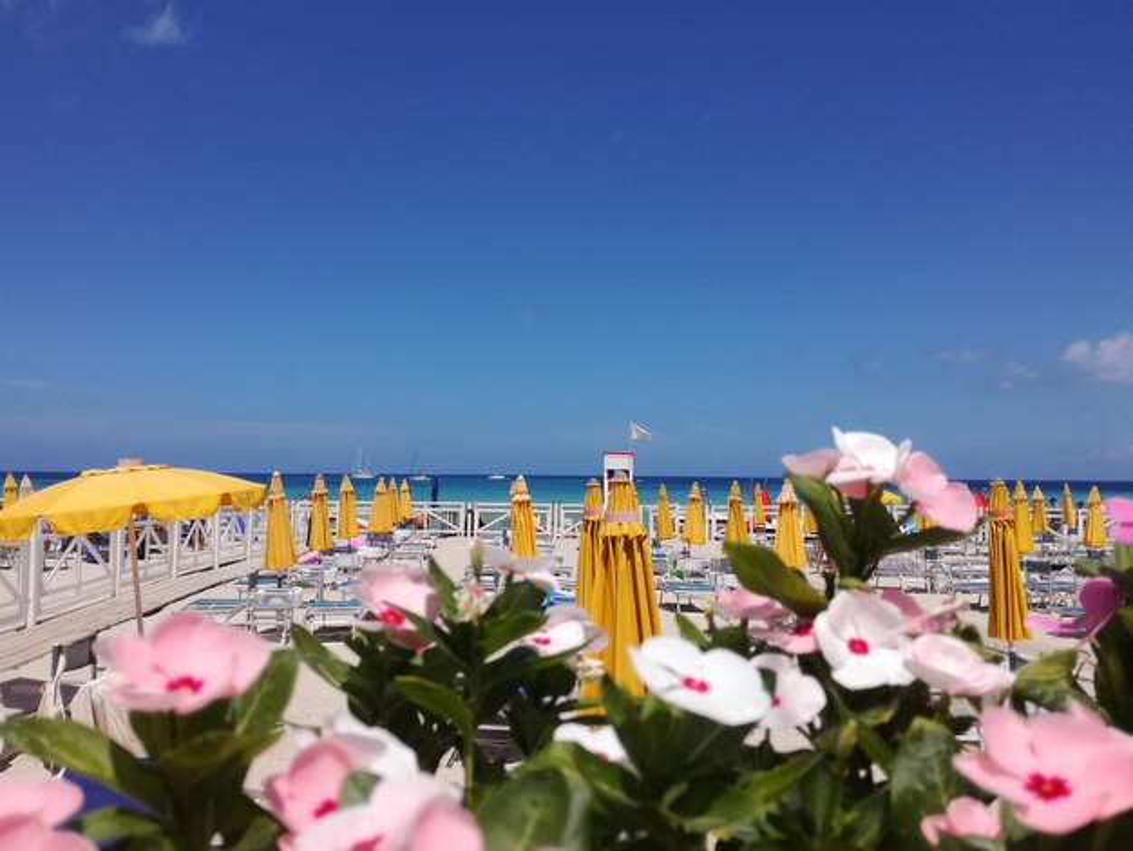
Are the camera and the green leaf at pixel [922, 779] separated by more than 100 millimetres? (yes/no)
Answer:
yes
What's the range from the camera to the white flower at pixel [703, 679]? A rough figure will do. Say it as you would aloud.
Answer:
two hundred ninety millimetres
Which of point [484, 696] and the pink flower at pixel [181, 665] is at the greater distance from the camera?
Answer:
point [484, 696]
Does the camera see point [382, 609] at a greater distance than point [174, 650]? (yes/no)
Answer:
yes
